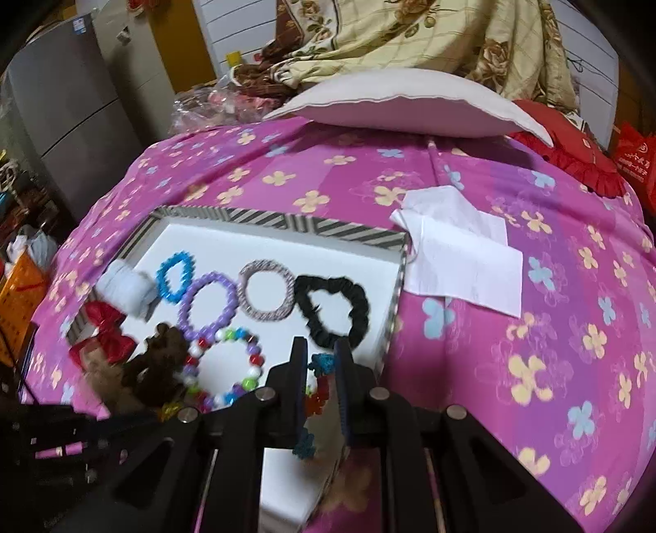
**Question:** What's the camera's distance to the black scrunchie located at column 333, row 308? A rough figure will do.
**Answer:** 197 mm

**Question:** What's the camera's distance to pixel column 367, row 393? A rough figure will do.
**Answer:** 80 mm

**Question:** What's the camera's distance to pixel column 200, row 324? A rough figure will do.
**Answer:** 209 mm

**Question:** What's the camera's distance to pixel column 196, row 368? A rough figure will do.
**Answer:** 183 mm

**Question:** What's the camera's distance to pixel column 528, row 285? A rough figure will do.
**Answer:** 173 mm

